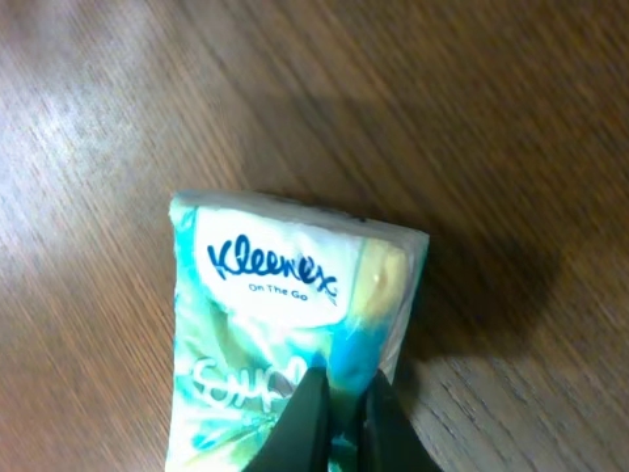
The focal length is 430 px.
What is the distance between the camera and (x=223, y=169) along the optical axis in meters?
0.11

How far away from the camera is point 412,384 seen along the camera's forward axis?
0.338ft

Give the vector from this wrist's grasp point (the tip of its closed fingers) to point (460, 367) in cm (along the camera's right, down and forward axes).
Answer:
(2.8, -0.4, 0.3)

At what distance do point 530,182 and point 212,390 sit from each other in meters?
0.08

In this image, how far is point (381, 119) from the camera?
0.313ft

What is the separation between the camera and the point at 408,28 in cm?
9.0

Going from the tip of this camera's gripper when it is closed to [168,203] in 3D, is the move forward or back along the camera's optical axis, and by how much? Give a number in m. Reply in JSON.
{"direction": "forward", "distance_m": 0.027}

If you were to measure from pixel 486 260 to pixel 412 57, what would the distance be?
1.86 inches

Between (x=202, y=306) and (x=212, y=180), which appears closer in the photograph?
(x=202, y=306)

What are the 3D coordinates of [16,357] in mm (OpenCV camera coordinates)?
(-107, 44, 159)

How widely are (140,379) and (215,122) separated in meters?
0.08

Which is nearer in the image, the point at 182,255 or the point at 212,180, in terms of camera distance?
the point at 182,255

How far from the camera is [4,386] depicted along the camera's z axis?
0.17 m

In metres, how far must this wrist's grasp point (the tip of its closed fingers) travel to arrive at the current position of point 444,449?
0.03

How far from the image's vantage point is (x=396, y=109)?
0.09 m

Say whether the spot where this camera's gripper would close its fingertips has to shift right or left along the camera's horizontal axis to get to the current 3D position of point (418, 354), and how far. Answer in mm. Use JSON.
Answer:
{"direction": "right", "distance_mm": 19}

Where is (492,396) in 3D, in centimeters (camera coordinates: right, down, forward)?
(4.1, 3.7, 9.6)

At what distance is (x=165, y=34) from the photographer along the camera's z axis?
11.3cm

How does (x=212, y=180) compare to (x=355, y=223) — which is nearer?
(x=355, y=223)

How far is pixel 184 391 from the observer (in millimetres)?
98

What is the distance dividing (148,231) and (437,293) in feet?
0.27

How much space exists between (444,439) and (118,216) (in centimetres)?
10.9

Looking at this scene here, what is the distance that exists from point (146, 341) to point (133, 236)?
1.29 inches

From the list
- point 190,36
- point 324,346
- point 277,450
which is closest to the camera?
point 277,450

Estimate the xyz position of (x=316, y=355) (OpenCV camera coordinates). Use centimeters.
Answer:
(0.1, 2.3, 8.3)

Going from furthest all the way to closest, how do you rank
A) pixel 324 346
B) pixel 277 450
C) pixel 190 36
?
pixel 190 36
pixel 324 346
pixel 277 450

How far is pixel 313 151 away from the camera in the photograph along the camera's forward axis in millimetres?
103
